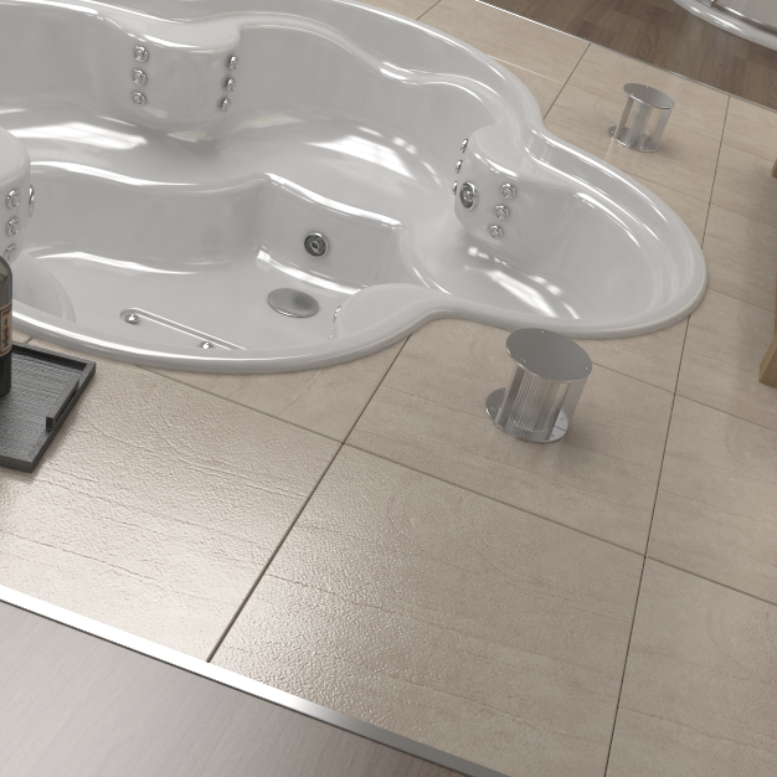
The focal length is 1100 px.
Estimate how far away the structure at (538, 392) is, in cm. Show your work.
Edge pixels: (555, 333), (520, 438)
True size ≈ 18.8 cm
Size in the image = √((555 − 520)² + (438 − 333)²) = 111 px
Distance from the camera = focal length × true size / size in the image = 1100 × 18.8 / 111 = 186.3 cm
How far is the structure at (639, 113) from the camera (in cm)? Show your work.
Edge pixels: (651, 87), (633, 149)
True size ≈ 18.0 cm
Size in the image = √((651 − 633)² + (149 − 87)²) = 65 px
Distance from the camera = focal length × true size / size in the image = 1100 × 18.0 / 65 = 304.6 cm
